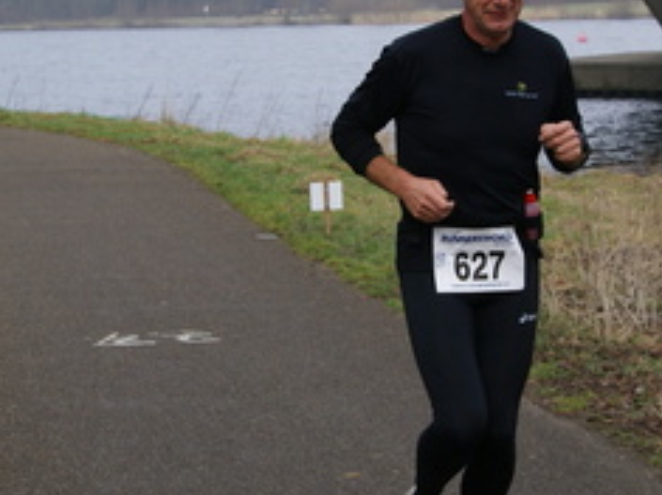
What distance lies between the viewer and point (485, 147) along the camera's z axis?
525 centimetres

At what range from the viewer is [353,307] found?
442 inches

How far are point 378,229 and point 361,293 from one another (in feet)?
10.1

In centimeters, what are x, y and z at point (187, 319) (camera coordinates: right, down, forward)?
(-90, 45, 1094)

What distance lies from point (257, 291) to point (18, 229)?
14.3 feet

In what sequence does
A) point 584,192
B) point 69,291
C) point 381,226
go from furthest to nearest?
point 584,192 → point 381,226 → point 69,291

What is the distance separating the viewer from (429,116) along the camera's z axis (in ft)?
17.2

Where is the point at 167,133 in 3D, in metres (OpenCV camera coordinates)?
(-2.48, -1.74, 26.49)

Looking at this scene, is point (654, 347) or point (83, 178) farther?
point (83, 178)

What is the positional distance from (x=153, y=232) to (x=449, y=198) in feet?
33.8

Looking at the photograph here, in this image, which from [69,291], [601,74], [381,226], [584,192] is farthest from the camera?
[601,74]

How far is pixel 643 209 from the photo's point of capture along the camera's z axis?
49.6 feet

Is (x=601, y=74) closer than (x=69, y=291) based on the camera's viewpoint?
No

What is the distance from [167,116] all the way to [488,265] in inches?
989

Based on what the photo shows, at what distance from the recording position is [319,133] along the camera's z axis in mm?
27134

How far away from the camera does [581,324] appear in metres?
10.1

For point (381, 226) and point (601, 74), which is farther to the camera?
point (601, 74)

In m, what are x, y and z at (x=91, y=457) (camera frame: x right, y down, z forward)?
(-1.02, 0.89, 7.45)

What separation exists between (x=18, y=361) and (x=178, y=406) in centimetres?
154

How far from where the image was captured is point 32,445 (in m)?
7.65

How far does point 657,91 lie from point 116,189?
30.7 meters

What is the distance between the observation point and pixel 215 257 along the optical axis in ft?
45.0

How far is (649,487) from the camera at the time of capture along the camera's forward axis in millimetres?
6891
